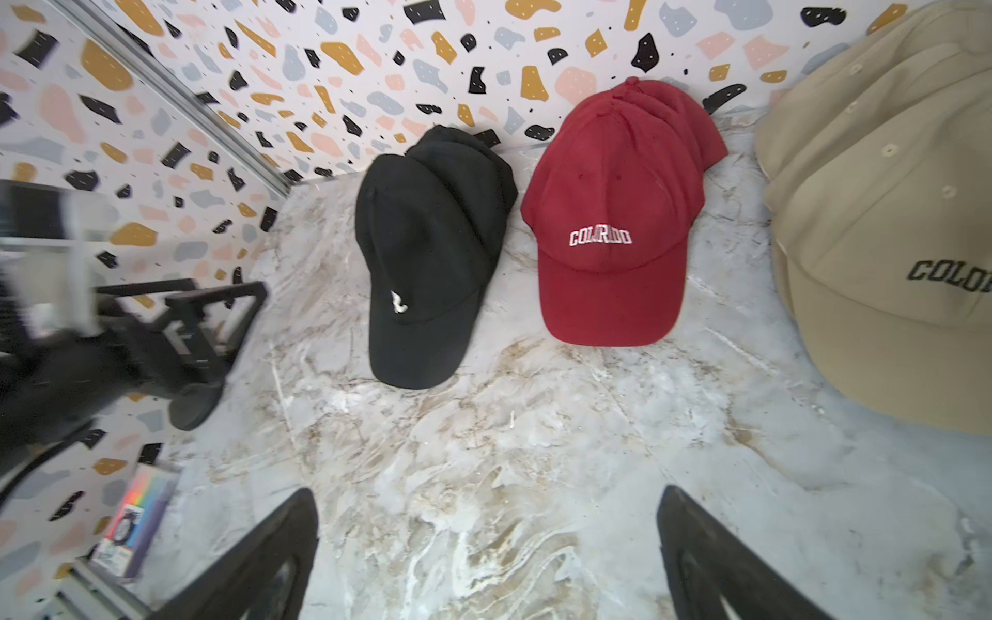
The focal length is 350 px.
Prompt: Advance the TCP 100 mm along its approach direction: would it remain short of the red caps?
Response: Yes.

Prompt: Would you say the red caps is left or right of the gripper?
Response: My answer: right.

